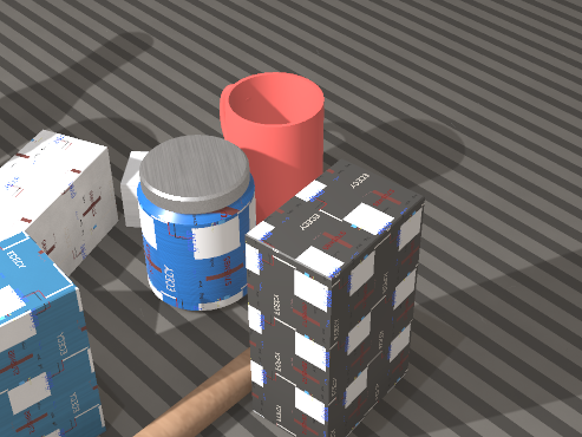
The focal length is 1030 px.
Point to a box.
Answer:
(41, 201)

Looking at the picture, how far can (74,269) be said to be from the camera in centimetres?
80.9

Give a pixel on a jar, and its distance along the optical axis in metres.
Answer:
[196, 221], 0.712 metres

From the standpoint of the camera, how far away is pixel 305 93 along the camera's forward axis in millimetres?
823

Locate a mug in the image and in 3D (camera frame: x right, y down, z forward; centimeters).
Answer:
(275, 147), at (-1.2, -5.4, 77.7)

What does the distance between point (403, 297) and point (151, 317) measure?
0.208 m

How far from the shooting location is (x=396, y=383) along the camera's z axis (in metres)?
0.715

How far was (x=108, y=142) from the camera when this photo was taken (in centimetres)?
94.1

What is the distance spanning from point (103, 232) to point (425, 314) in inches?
10.57

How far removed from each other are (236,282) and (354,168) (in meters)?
0.162

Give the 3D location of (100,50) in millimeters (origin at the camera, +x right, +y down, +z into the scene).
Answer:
(-196, -174, 1067)

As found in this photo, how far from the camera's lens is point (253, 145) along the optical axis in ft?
2.561

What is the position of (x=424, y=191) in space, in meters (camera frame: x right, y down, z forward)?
(0.115, -0.023, 0.883)

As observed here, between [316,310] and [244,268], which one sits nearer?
[316,310]

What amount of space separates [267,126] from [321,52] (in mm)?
317

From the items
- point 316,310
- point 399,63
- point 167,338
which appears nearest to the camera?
point 316,310

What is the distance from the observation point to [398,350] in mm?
693

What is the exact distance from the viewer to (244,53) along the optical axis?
1.060 m

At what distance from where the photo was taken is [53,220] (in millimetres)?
761

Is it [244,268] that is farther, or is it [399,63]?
[399,63]
